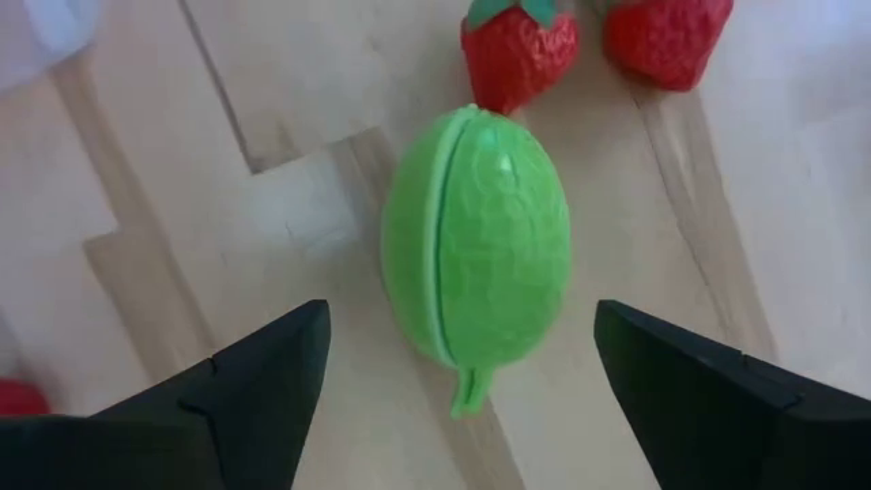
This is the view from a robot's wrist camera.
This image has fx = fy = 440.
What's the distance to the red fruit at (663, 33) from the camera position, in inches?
The red fruit at (663, 33) sits about 4.7 in away.

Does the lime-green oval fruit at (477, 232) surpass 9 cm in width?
No

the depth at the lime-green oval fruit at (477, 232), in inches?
Around 4.0 in.

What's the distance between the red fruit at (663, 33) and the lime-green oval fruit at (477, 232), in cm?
Around 7.9 cm, point to point.

